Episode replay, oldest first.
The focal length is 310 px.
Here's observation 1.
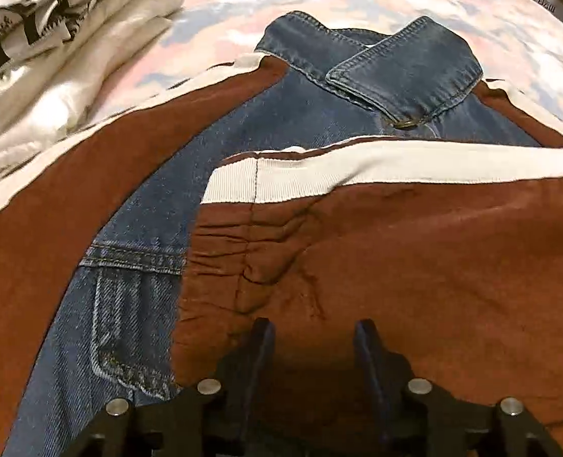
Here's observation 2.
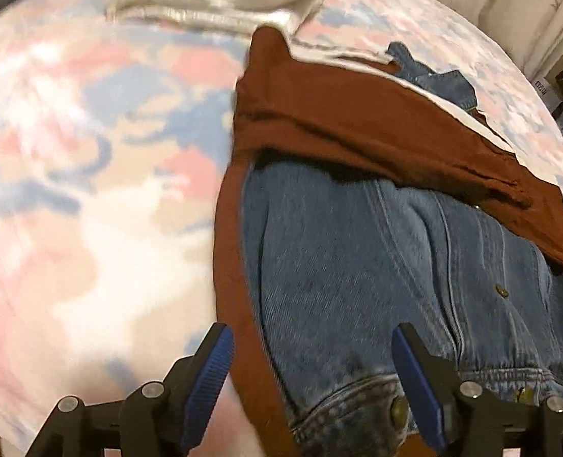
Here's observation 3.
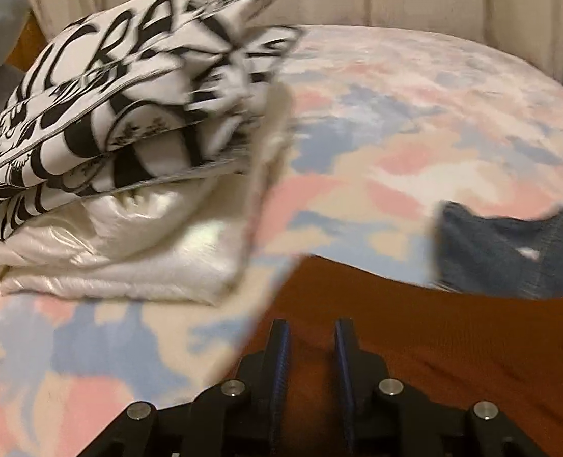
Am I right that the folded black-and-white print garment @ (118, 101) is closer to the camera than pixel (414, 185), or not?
Yes.
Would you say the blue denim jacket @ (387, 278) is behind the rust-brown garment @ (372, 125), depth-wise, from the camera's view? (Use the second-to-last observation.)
No.
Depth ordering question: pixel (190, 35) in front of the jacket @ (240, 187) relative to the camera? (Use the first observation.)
No.
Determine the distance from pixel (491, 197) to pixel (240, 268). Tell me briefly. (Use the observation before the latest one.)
Estimated: 11.9 inches.
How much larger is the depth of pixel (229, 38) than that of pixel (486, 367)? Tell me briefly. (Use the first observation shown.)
The gap is 6.9 inches.
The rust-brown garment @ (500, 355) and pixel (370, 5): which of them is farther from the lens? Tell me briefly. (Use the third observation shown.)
Pixel (370, 5), I'd say.
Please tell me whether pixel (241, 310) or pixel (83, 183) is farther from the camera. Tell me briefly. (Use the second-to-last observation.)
Pixel (83, 183) lies farther out.
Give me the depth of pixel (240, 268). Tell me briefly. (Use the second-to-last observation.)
Maybe 7.6 inches.
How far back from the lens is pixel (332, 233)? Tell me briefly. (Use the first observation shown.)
It's roughly 5.4 inches from the lens.
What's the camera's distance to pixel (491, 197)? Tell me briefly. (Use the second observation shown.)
Depth: 12.2 inches.
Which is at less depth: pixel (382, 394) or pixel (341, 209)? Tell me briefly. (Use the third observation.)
Closer: pixel (382, 394)
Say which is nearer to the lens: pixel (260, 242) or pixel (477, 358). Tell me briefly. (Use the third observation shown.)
Pixel (477, 358) is closer to the camera.
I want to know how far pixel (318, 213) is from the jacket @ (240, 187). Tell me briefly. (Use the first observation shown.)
Close to 1.5 inches.
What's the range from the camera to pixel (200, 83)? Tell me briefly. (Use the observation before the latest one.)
About 12.4 inches.
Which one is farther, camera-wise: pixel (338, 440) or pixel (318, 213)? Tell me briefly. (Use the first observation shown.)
Pixel (318, 213).
